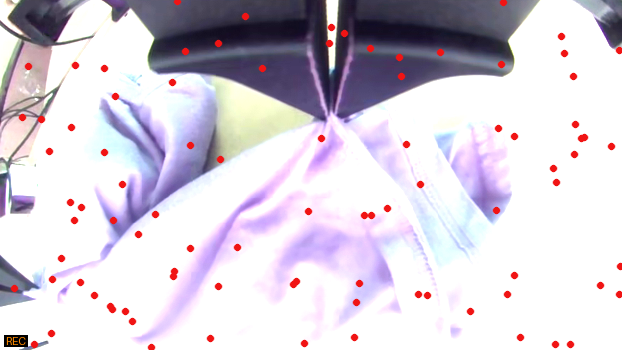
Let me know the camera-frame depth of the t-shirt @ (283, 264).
~5.0 inches

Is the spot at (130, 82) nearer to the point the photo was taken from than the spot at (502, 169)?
no

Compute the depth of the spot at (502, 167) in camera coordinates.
~4.6 inches

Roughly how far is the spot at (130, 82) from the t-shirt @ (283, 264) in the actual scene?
~7.1 inches

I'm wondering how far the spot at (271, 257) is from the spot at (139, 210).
~3.3 inches

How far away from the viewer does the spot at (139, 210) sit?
~5.2 inches

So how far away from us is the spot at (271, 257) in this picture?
~5.0 inches

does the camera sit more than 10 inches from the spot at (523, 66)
no

